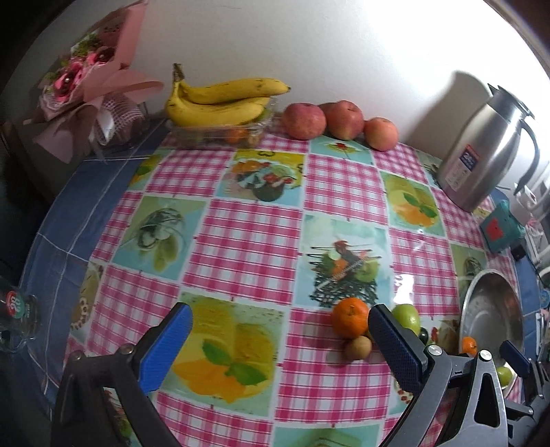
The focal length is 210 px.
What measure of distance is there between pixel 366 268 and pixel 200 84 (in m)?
0.465

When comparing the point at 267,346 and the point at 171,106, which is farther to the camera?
the point at 171,106

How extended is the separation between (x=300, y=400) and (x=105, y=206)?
0.394 meters

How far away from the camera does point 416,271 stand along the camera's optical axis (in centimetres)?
23.5

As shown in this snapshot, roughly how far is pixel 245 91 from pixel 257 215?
0.222 m

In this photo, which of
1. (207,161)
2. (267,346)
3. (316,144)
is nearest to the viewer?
(267,346)

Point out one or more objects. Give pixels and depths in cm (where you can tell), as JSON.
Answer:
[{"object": "bowl", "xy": [492, 316]}, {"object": "wrapped bouquet", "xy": [86, 86]}, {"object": "loose orange", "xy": [350, 316], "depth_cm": 17.7}]

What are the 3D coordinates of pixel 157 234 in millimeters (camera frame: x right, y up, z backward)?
(-159, 10, -243)

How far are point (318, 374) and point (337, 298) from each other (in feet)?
0.275

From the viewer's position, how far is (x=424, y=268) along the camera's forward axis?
0.237 metres

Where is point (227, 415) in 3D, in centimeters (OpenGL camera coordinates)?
(-5.0, -16.8, -15.0)

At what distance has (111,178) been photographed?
29.8cm

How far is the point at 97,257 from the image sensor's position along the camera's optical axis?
0.220m

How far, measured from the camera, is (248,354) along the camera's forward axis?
18.5cm

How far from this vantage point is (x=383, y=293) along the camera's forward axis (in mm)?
221

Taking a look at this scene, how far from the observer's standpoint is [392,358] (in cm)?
7.6

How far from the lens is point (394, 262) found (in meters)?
0.240

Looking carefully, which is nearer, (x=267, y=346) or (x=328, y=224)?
(x=267, y=346)
